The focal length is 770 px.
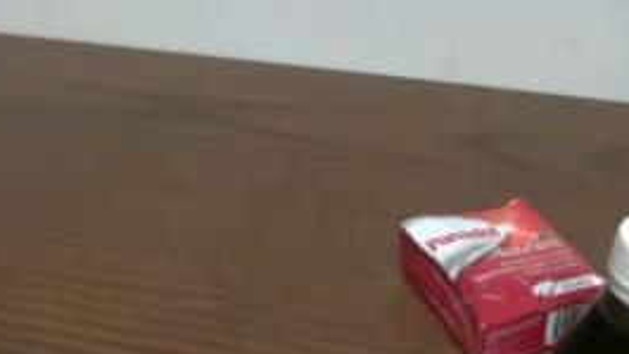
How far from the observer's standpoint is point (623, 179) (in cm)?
47.8

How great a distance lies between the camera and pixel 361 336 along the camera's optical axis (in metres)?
0.36

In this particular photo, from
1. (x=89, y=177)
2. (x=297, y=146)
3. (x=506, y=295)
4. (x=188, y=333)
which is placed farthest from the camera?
(x=297, y=146)

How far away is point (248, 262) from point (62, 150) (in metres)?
0.18

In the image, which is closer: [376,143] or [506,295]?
[506,295]

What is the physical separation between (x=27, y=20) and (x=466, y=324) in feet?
1.65

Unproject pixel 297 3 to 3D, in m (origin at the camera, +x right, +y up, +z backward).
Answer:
(-0.010, 0.134, -0.612)

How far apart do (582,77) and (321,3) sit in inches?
8.27

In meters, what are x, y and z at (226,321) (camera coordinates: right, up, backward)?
(-0.040, -0.068, -0.371)

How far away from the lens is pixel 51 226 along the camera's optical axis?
44.3 centimetres

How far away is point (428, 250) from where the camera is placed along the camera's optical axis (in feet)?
1.18

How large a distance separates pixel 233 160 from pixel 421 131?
132mm

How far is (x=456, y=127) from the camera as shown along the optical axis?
1.785ft

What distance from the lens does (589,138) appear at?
52.8 cm

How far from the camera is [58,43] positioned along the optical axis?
68.2 centimetres

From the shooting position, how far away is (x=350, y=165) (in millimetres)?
501

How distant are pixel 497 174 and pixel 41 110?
12.60 inches

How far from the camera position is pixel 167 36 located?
65.9 centimetres

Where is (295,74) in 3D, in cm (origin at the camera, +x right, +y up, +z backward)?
(-1.2, 8.1, -62.5)

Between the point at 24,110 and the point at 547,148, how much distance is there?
0.36m

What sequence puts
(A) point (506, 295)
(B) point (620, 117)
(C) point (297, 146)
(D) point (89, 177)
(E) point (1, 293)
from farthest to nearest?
(B) point (620, 117) → (C) point (297, 146) → (D) point (89, 177) → (E) point (1, 293) → (A) point (506, 295)

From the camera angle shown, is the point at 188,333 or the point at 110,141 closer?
the point at 188,333

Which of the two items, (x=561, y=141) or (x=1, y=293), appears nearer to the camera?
(x=1, y=293)
